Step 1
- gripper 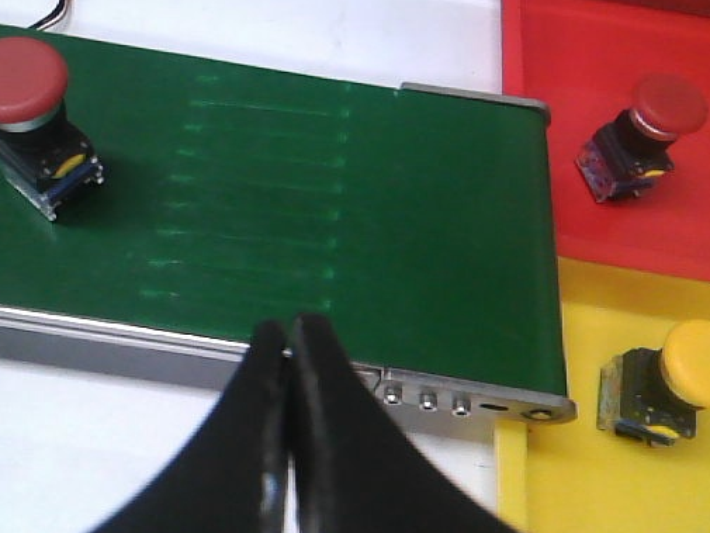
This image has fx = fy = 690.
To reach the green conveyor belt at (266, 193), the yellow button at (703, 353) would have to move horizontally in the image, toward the left.
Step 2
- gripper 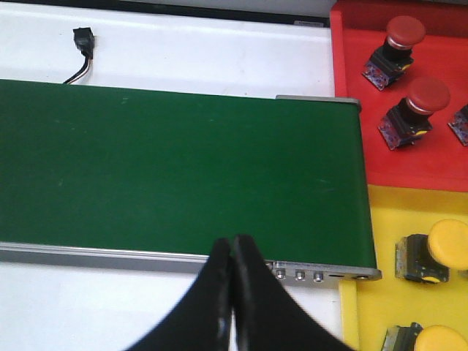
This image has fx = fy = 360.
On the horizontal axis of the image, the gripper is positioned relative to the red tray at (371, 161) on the left.
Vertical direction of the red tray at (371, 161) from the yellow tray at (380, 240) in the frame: up
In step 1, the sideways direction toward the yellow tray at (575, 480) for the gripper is right.
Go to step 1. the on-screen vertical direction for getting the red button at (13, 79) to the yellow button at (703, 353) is down
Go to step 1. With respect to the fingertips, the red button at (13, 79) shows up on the left side of the frame.
